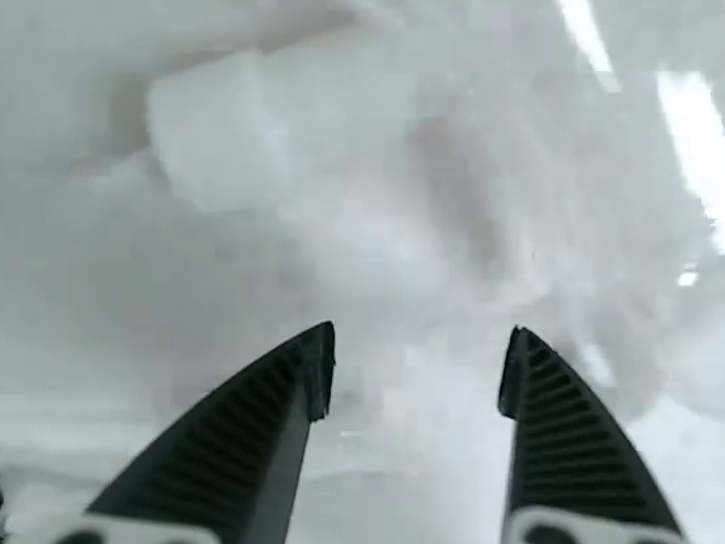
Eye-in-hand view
Question: Depth to the point at (313, 77), please. Tell me briefly.
Answer: Looks like 0.117m.

Question: I want the one farther from the camera, the point at (233, 408) or the point at (384, 189). Answer in a sentence.
Answer: That would be the point at (384, 189).

Question: Find the distance between the point at (547, 414) and the camera. Answer in a sentence.
Answer: The point at (547, 414) sits about 0.102m away.

Question: Would you say the point at (233, 71) sits under 0.2m away from the camera?
Answer: Yes.

Question: what depth is the point at (367, 186) at
Answer in a sentence.
Answer: I'd estimate 0.132m.

Question: Is the separation between the point at (543, 414) and the camera under 0.2m?
Answer: Yes.

Question: what's the real distance the point at (543, 414) to the point at (367, 186)
Answer in a sentence.
Answer: It's about 0.061m.

